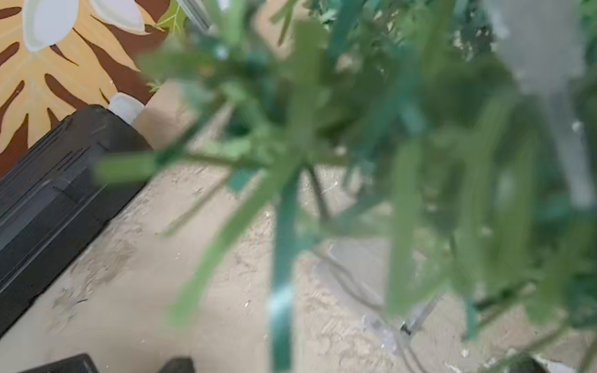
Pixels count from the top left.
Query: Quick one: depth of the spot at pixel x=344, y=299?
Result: about 0.309 m
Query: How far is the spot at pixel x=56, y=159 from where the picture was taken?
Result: about 0.502 m
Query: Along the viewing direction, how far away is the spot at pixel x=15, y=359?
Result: about 0.455 m
